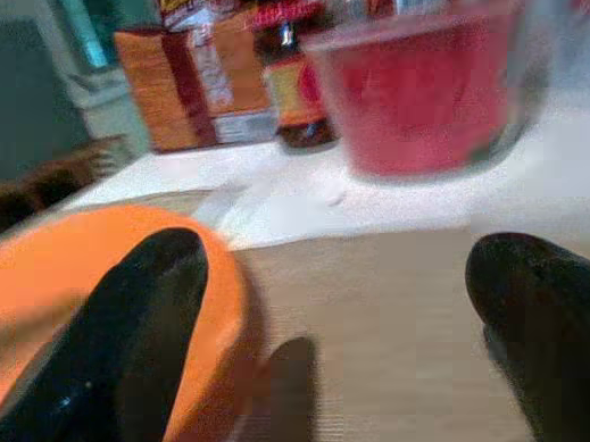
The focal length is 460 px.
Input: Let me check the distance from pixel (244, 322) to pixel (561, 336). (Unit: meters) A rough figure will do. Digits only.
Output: 0.11
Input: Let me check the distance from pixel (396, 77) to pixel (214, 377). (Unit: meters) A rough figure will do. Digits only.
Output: 0.16
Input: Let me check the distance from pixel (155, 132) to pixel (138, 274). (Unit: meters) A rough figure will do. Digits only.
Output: 0.42
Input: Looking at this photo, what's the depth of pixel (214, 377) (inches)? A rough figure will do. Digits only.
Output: 6
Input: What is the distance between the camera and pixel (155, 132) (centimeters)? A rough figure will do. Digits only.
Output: 47
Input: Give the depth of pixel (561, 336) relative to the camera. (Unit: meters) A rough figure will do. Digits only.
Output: 0.07
